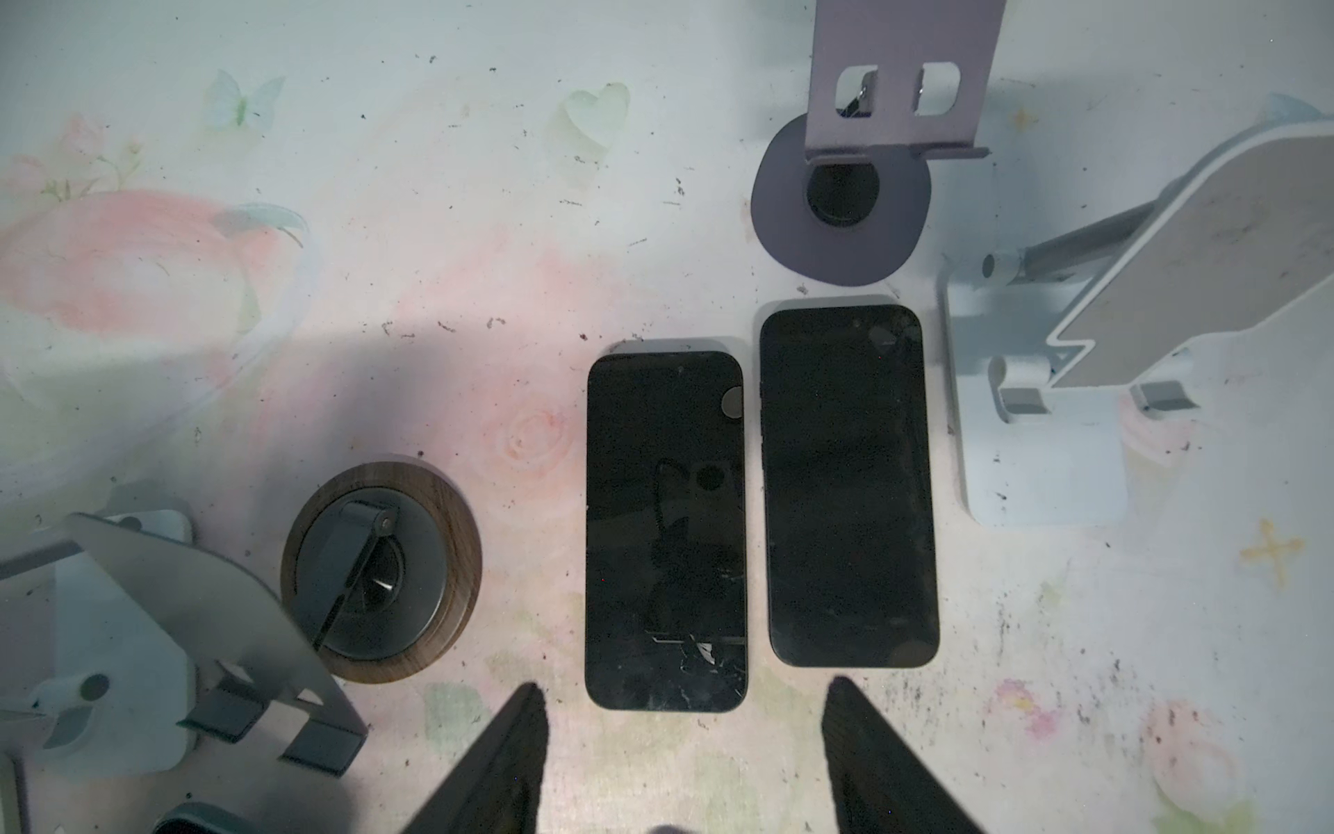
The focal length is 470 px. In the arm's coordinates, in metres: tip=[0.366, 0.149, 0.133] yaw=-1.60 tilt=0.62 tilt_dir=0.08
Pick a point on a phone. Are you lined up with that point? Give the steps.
Phone: at (664, 600)
Spot straight below the gripper: (694, 596)
Offset right in the image ≈ -0.013 m
Offset up in the image ≈ -0.002 m
Image right, in the arm's axes = (cos(yaw), sin(yaw)) = (cos(-1.60), sin(-1.60)) = (-0.029, -1.000)
Image up, in the arm's axes = (-sin(yaw), cos(yaw)) = (1.000, -0.029)
Move = offset right * image right + offset up * image up = -0.013 * (-0.029, -1.000) + (-0.002) * (1.000, -0.029) = (-0.002, 0.013) m
New position = tip + move = (0.366, 0.149) + (-0.002, 0.013) = (0.364, 0.162) m
Length of the move = sqrt((-0.002)^2 + 0.013^2) = 0.013 m
Lined up (within 0.02 m)? 0.013 < 0.02, so yes
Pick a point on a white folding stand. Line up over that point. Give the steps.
White folding stand: at (1077, 317)
Spot straight below the gripper: (694, 596)
Offset right in the image ≈ 0.121 m
Offset up in the image ≈ 0.091 m
Image right, in the arm's axes = (cos(yaw), sin(yaw)) = (cos(-1.60), sin(-1.60)) = (-0.029, -1.000)
Image up, in the arm's axes = (-sin(yaw), cos(yaw)) = (1.000, -0.029)
Move = offset right * image right + offset up * image up = 0.121 * (-0.029, -1.000) + 0.091 * (1.000, -0.029) = (0.087, -0.124) m
New position = tip + move = (0.366, 0.149) + (0.087, -0.124) = (0.453, 0.025) m
Length of the move = sqrt(0.087^2 + (-0.124)^2) = 0.151 m
Already lined up (within 0.02 m)? 0.151 >= 0.02, so no
